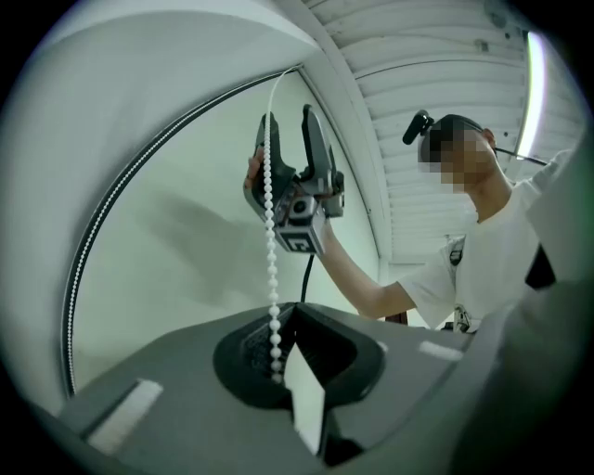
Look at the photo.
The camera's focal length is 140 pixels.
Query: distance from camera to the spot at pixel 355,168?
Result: Roughly 121.5 centimetres from the viewpoint.
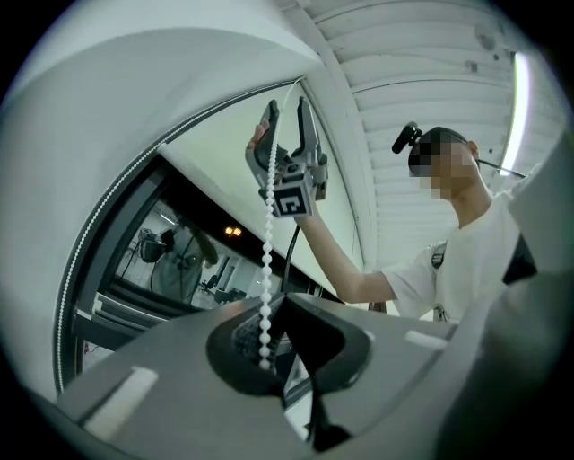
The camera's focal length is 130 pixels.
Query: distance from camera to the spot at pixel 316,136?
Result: Roughly 18.7 centimetres from the viewpoint.
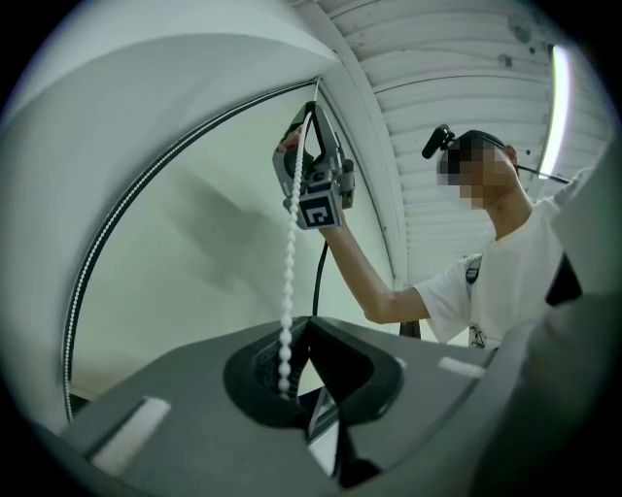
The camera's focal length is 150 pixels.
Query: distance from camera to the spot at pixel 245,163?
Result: Roughly 29.0 centimetres from the viewpoint.
